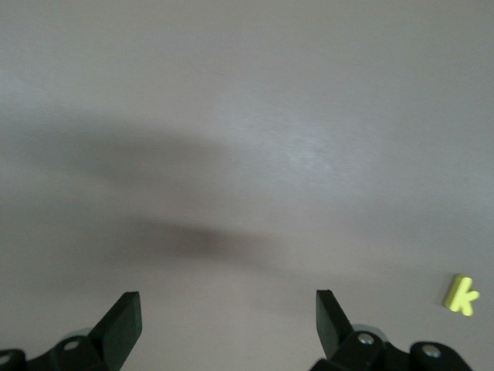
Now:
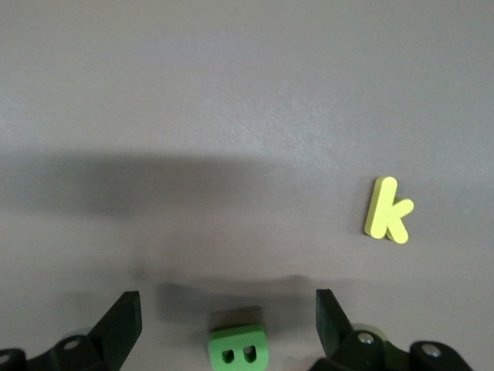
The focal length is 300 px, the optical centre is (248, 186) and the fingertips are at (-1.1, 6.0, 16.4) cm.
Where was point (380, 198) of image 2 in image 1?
[459, 288]
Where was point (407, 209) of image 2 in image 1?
[475, 296]
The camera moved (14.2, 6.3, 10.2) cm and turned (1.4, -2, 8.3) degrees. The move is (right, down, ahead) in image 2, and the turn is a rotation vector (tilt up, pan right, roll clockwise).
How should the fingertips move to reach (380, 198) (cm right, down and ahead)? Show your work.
Same point in image 1: (459, 288)
Lens distortion: small
With the camera's turn undone = (459, 288) rotated by (-1.4, 2, -8.3) degrees = (490, 266)
Disparity in x = 490 − 380 = 110 px
Pixels from centre = 490 − 248 = 242 px
Depth = (focal length × move right − pixels from centre × move ahead) ÷ disparity = (300 × 14.2 − 242 × 10.2) ÷ 110 = (4260 − 2468.4) ÷ 110 = 1791.6 ÷ 110 = 16.3 cm
Right of the camera = (x − centre x) × depth ÷ focal length = (380 − 248) × 16.3 ÷ 300 = 7.2 cm
Down from the camera = (y − centre y) × depth ÷ focal length = (198 − 186) × 16.3 ÷ 300 = 0.7 cm
From the fingertips = (right, down, depth) − fingertips = (7.2, 0.7, 16.3) − (-1.1, 6.0, 16.4) = (8.3, -5.3, -0.1) cm
Between the fingers? no
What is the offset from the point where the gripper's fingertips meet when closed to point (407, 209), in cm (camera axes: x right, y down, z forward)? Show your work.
Same point in image 1: (475, 296)
Lens distortion: small
With the camera's turn undone = (475, 296) rotated by (-1.4, 2, -8.3) degrees = (509, 272)
Disparity in x = 509 − 407 = 102 px
Pixels from centre = 509 − 248 = 261 px
Depth = (focal length × move right − pixels from centre × move ahead) ÷ disparity = (300 × 14.2 − 261 × 10.2) ÷ 102 = (4260 − 2662.2) ÷ 102 = 1597.8 ÷ 102 = 15.7 cm
Right of the camera = (x − centre x) × depth ÷ focal length = (407 − 248) × 15.7 ÷ 300 = 8.3 cm
Down from the camera = (y − centre y) × depth ÷ focal length = (209 − 186) × 15.7 ÷ 300 = 1.2 cm
From the fingertips = (right, down, depth) − fingertips = (8.3, 1.2, 15.7) − (-1.1, 6.0, 16.4) = (9.4, -4.8, -0.7) cm
Between the fingers? no
